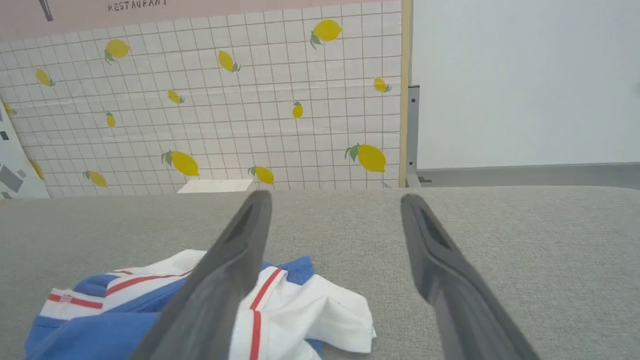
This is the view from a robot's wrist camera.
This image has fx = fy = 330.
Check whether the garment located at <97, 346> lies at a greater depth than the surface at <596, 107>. no
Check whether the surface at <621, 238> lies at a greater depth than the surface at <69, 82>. no
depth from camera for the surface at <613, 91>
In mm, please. The estimated depth of the surface at <613, 91> from the camera is 870 mm.
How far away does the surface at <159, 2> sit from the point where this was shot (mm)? The camera sees the surface at <159, 2> at a depth of 769 mm.
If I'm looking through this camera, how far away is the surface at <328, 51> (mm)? The distance between the lens and the surface at <328, 51> is 769 mm.
